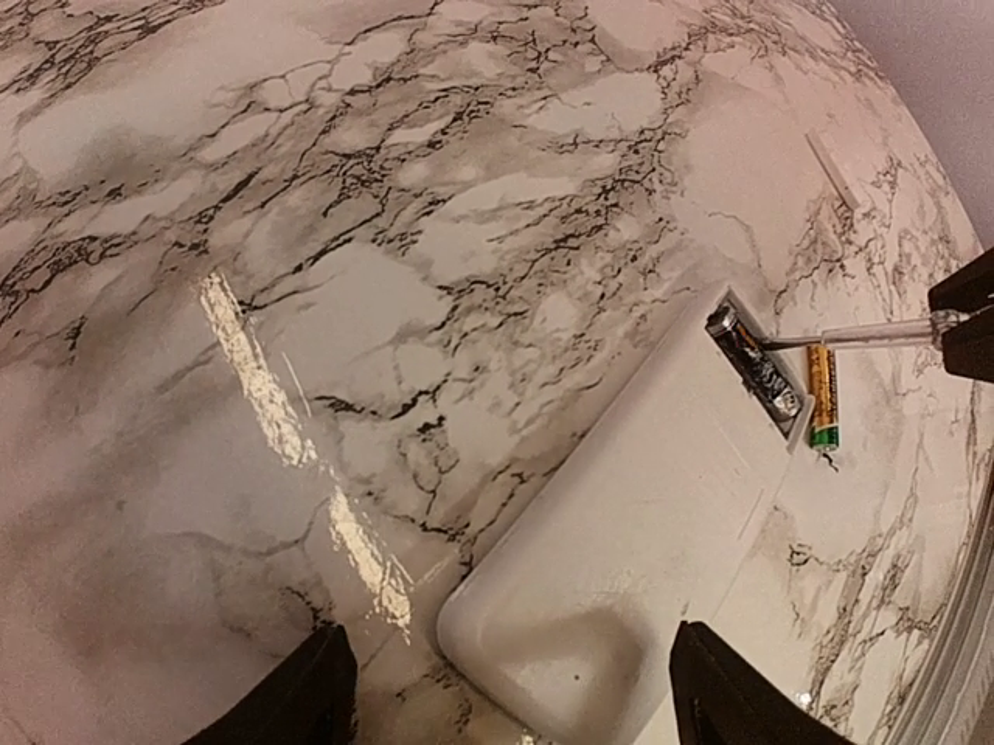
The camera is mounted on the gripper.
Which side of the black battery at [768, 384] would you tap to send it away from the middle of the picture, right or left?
Left
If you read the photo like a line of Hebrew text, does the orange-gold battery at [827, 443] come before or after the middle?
Before
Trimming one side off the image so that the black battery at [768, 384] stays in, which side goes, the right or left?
Left
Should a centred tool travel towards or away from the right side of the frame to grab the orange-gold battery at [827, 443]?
Towards
